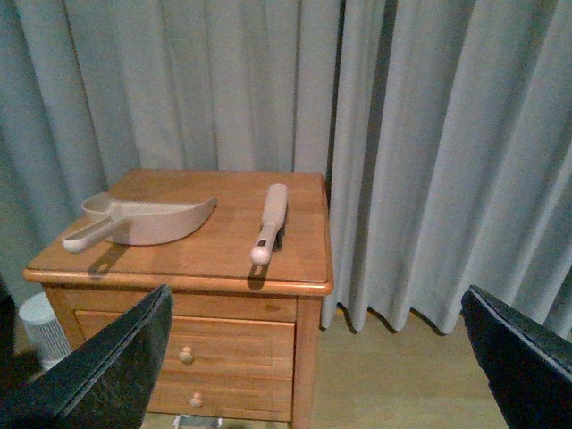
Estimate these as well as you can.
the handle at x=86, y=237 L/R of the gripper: left
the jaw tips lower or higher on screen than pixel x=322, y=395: higher
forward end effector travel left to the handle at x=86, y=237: 0.307 m
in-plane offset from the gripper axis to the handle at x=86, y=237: 0.268 m to the left, then 0.181 m down
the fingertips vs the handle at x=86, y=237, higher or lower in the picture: lower
